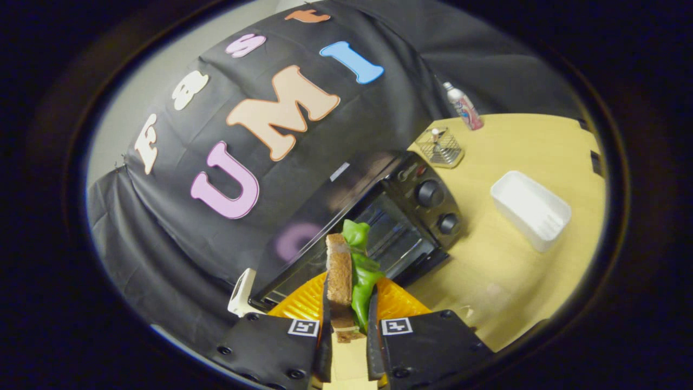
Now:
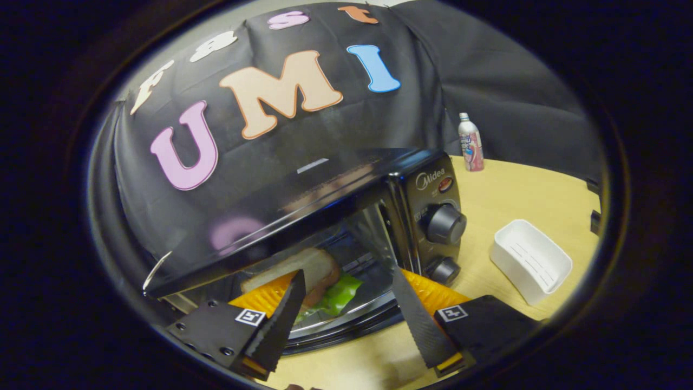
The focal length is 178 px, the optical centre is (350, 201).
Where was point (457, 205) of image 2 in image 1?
[438, 179]
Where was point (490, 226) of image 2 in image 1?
[492, 179]
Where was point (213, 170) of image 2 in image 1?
[258, 194]
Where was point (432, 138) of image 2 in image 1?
[434, 107]
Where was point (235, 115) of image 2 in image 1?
[257, 144]
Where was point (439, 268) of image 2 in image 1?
[444, 224]
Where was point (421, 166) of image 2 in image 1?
[398, 167]
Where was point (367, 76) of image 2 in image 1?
[351, 71]
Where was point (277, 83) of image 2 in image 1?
[278, 105]
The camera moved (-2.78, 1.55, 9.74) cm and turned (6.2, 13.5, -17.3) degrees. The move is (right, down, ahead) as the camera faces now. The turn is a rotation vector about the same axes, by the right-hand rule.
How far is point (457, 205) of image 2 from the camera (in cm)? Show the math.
Same point in image 1: (438, 179)
Lens distortion: too large to triangulate
Depth by eye ≈ 13.4 cm
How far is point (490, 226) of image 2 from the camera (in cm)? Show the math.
Same point in image 1: (492, 179)
Lens distortion: too large to triangulate
Depth by eye ≈ 23.9 cm
